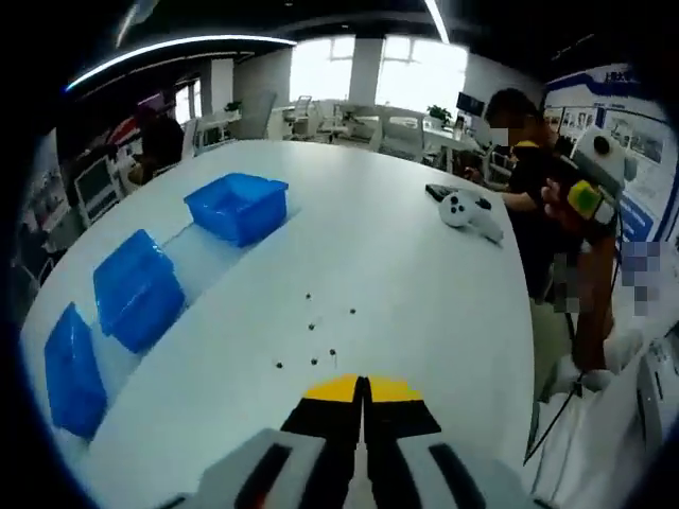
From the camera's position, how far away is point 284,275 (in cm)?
25.8

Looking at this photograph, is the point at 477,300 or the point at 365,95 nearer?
the point at 477,300

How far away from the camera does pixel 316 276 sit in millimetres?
261

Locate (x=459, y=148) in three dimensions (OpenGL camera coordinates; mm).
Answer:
(900, 1115, -1584)

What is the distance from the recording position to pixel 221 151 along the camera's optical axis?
27.84 inches

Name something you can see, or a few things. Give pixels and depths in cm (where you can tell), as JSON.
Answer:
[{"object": "person", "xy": [541, 191]}, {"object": "white controller", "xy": [467, 210], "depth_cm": 35.9}, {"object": "white table", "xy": [424, 286], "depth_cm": 26.6}]

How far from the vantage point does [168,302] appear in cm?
18.6

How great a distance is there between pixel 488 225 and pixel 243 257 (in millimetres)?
409

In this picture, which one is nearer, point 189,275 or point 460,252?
point 189,275

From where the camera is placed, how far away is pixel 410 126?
1551mm

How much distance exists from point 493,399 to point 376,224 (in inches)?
11.63

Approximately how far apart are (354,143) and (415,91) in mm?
1662

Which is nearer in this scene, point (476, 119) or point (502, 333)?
point (502, 333)

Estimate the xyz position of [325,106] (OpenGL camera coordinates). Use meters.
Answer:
(-0.653, 3.462, -3.575)

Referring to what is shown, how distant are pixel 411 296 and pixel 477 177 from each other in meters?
0.760

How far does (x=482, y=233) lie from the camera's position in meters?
0.374

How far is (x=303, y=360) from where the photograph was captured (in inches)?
7.40

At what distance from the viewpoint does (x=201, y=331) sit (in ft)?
0.621
